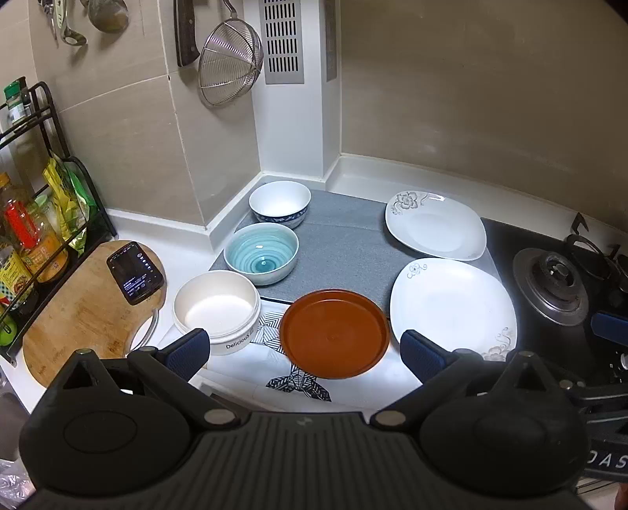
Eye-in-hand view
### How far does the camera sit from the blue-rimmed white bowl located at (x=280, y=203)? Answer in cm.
The blue-rimmed white bowl located at (x=280, y=203) sits about 56.2 centimeters away.

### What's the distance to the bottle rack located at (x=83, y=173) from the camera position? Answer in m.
Approximately 0.428 meters.

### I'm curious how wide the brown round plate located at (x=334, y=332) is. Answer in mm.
It measures about 145 millimeters.

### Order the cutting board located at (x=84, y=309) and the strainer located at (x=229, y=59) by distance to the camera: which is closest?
The strainer is nearer.

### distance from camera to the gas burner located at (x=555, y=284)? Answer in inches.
Estimated at 15.2 inches.

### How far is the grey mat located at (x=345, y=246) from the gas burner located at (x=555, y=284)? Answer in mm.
Straight line: 409 millimeters.

